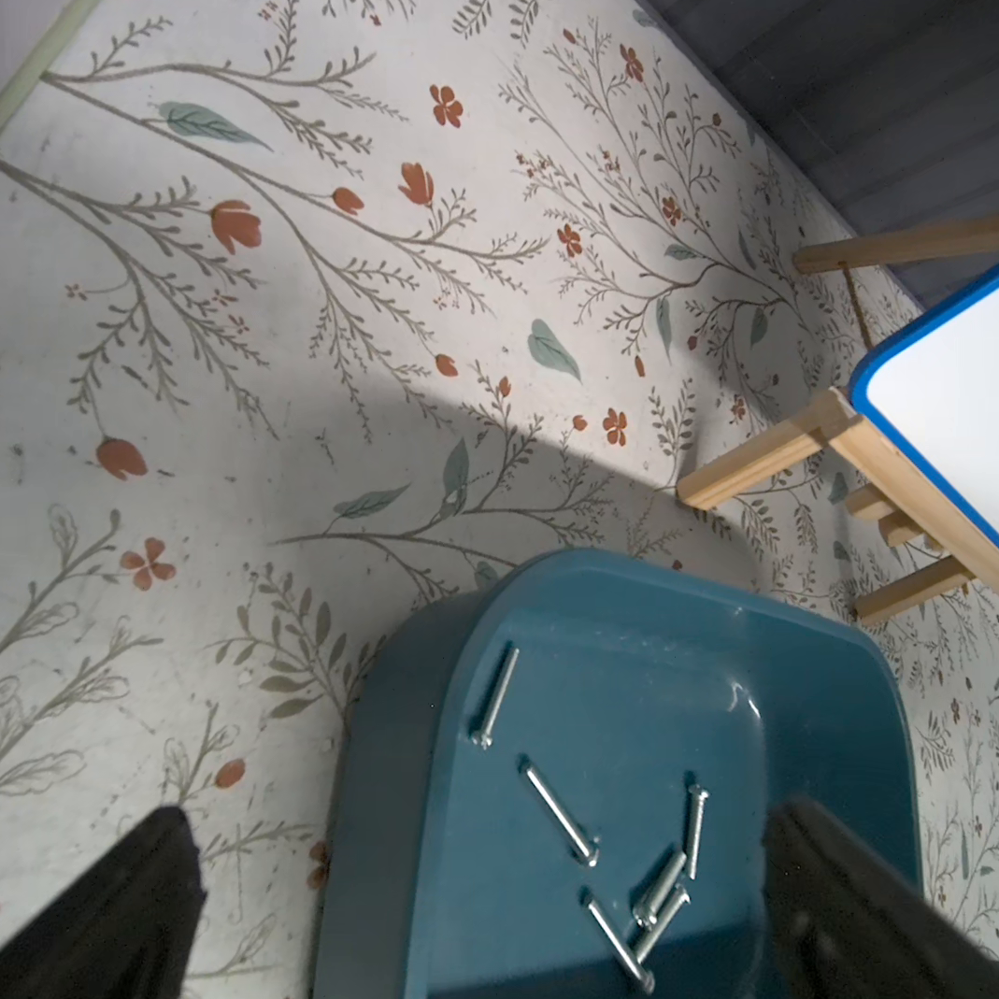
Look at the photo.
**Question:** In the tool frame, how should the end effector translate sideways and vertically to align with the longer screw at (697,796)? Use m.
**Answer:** 0.092 meters right; 0.138 meters down.

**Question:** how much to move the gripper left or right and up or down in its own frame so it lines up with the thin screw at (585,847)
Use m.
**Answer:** 0.039 meters right; 0.118 meters down.

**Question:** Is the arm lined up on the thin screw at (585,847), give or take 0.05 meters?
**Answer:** No.

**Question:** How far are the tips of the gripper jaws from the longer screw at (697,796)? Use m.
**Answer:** 0.201 meters.

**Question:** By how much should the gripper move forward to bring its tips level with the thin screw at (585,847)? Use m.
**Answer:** 0.079 meters.

